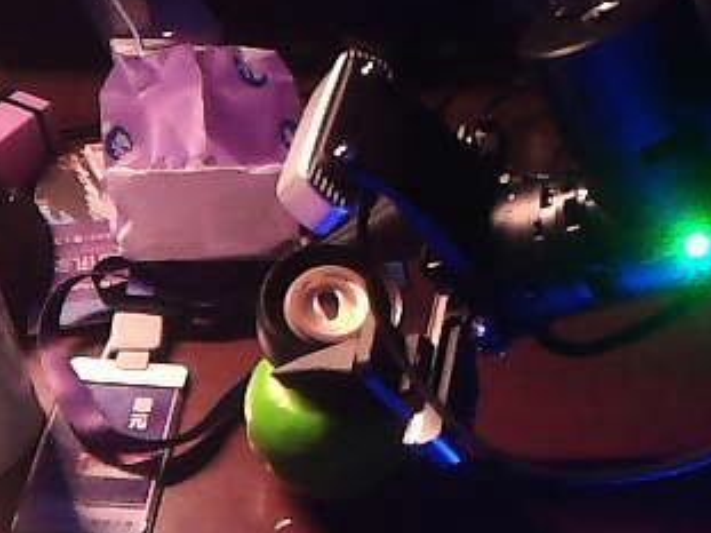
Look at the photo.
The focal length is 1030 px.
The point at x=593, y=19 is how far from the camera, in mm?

338

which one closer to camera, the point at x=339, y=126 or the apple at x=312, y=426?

point at x=339, y=126

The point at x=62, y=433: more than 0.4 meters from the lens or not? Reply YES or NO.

YES

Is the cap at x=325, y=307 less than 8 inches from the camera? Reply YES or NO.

NO

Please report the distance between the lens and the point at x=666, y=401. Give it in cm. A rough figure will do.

56

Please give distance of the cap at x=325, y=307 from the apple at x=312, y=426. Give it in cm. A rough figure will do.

6

